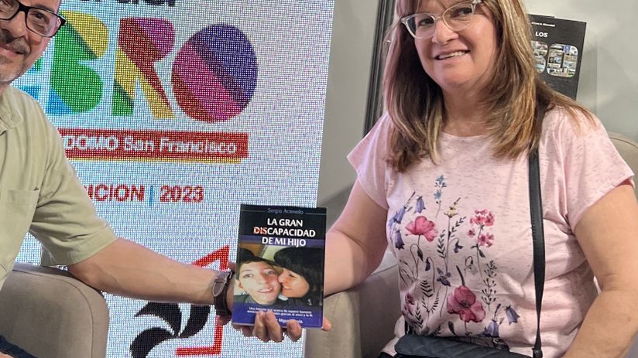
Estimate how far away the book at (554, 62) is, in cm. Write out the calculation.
Opposite edges: (571, 19), (571, 99)
Physical size ~ 22.1 cm
Apparent size = 99 - 19 = 80 px
Focal length ~ 1010 px
Distance from the camera = focal length * physical size / apparent size = 1010 * 22.1 / 80 = 279.0 cm
